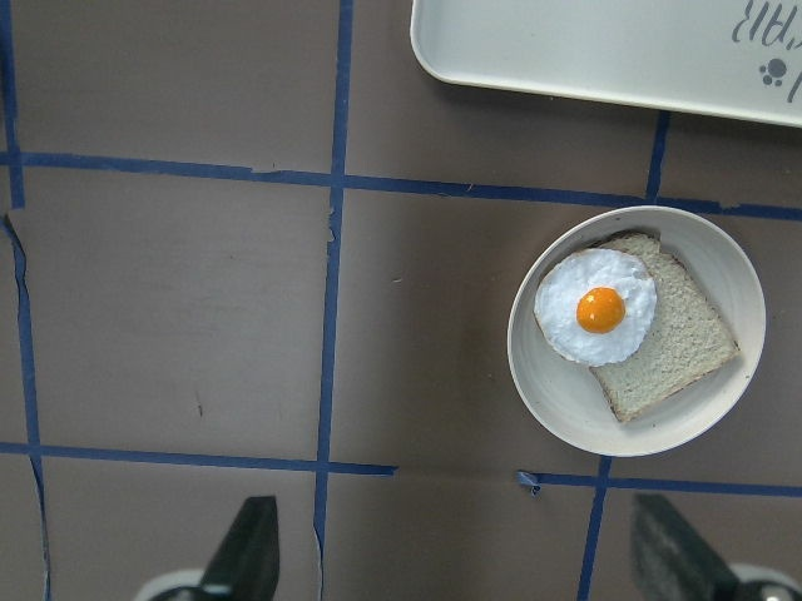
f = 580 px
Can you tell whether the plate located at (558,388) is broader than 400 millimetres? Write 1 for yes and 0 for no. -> 0
